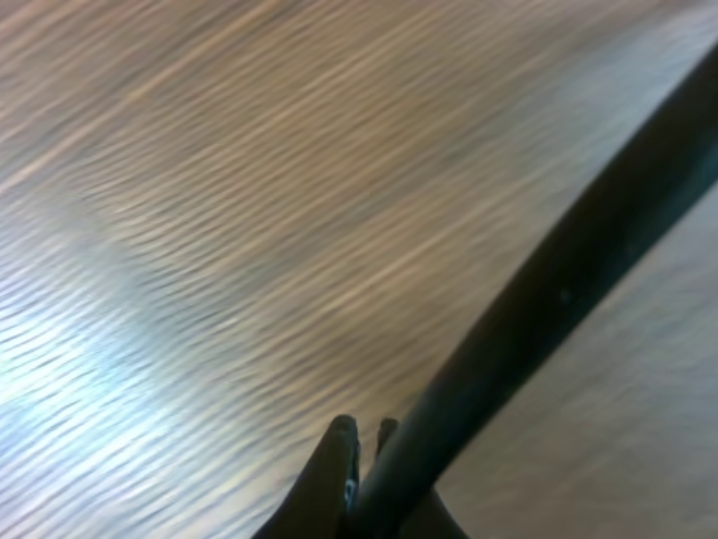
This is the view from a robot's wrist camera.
Where along the depth axis is point (x=33, y=178), counting from the camera?

12 centimeters, roughly.

how far away is point (x=253, y=460) from the camera in this shot

I'd say 12 centimeters.

Is it point (x=323, y=505) or point (x=168, y=300) that's closer to the camera?

point (x=323, y=505)

What's the distance from my viewpoint to point (x=679, y=267)?

About 12 centimeters.

Along the viewing direction, how far away is point (x=292, y=319)?

That's 12 centimeters.

